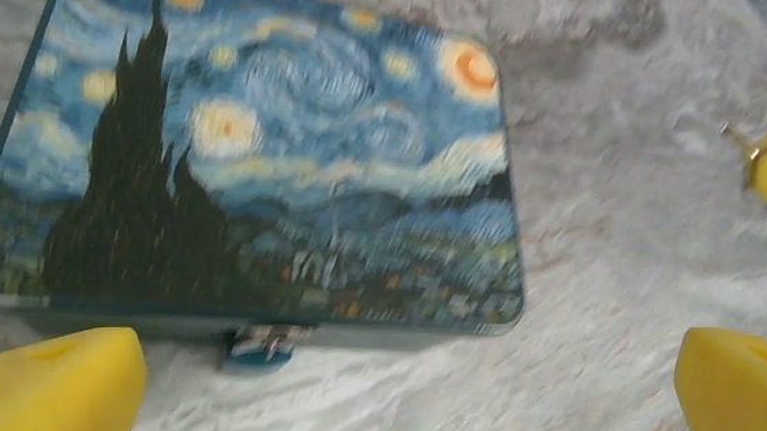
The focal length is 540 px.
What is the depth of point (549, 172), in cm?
33.1
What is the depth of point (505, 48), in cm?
36.5
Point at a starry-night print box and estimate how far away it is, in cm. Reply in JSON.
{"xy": [273, 128], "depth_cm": 18.5}
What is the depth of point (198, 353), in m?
0.213
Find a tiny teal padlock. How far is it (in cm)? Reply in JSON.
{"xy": [262, 347], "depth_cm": 18.7}
